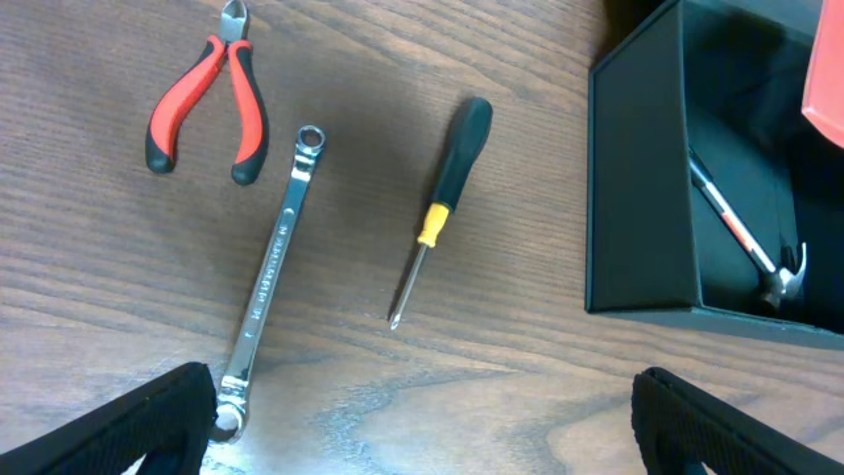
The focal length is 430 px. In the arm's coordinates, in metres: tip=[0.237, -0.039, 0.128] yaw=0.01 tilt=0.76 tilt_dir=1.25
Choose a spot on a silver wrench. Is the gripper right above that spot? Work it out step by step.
Silver wrench: at (232, 395)
Where the gripper would land: (343, 365)
Error right in the picture ≈ -0.052 m
Error up in the picture ≈ -0.013 m
Picture right, in the arm's axes = (cos(yaw), sin(yaw)) = (cos(0.01), sin(0.01)) = (1.000, 0.010)
Picture up, in the arm's axes = (-sin(yaw), cos(yaw)) = (-0.010, 1.000)
Move = error right × picture right + error up × picture up = -0.052 × (1.000, 0.010) + (-0.013) × (-0.010, 1.000) = (-0.052, -0.014) m
Target = tip + move = (0.237, -0.039) + (-0.052, -0.014) = (0.185, -0.053) m
Length of the move = √((-0.052)² + (-0.014)²) = 0.054 m
Lined up (within 0.02 m)? 0.054 ≥ 0.02, so no
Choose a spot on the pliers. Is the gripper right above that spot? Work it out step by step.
Pliers: at (180, 99)
Where the gripper would land: (343, 365)
Error right in the picture ≈ -0.094 m
Error up in the picture ≈ 0.132 m
Picture right, in the arm's axes = (cos(yaw), sin(yaw)) = (cos(0.01), sin(0.01)) = (1.000, 0.010)
Picture up, in the arm's axes = (-sin(yaw), cos(yaw)) = (-0.010, 1.000)
Move = error right × picture right + error up × picture up = -0.094 × (1.000, 0.010) + 0.132 × (-0.010, 1.000) = (-0.095, 0.131) m
Target = tip + move = (0.237, -0.039) + (-0.095, 0.131) = (0.142, 0.092) m
Length of the move = √((-0.095)² + 0.131²) = 0.162 m
Lined up (within 0.02 m)? 0.162 ≥ 0.02, so no
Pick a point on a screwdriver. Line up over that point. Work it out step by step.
Screwdriver: at (472, 118)
Where the gripper would land: (343, 365)
Error right in the picture ≈ 0.065 m
Error up in the picture ≈ 0.144 m
Picture right, in the arm's axes = (cos(yaw), sin(yaw)) = (cos(0.01), sin(0.01)) = (1.000, 0.010)
Picture up, in the arm's axes = (-sin(yaw), cos(yaw)) = (-0.010, 1.000)
Move = error right × picture right + error up × picture up = 0.065 × (1.000, 0.010) + 0.144 × (-0.010, 1.000) = (0.064, 0.145) m
Target = tip + move = (0.237, -0.039) + (0.064, 0.145) = (0.301, 0.106) m
Length of the move = √(0.064² + 0.145²) = 0.158 m
Lined up to begin with (within 0.02 m)? 0.158 ≥ 0.02, so no
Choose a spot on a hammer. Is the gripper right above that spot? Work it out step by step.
Hammer: at (781, 281)
Where the gripper would land: (343, 365)
Error right in the picture ≈ 0.309 m
Error up in the picture ≈ 0.059 m
Picture right, in the arm's axes = (cos(yaw), sin(yaw)) = (cos(0.01), sin(0.01)) = (1.000, 0.010)
Picture up, in the arm's axes = (-sin(yaw), cos(yaw)) = (-0.010, 1.000)
Move = error right × picture right + error up × picture up = 0.309 × (1.000, 0.010) + 0.059 × (-0.010, 1.000) = (0.308, 0.062) m
Target = tip + move = (0.237, -0.039) + (0.308, 0.062) = (0.545, 0.023) m
Length of the move = √(0.308² + 0.062²) = 0.314 m
Lined up (within 0.02 m)? 0.314 ≥ 0.02, so no
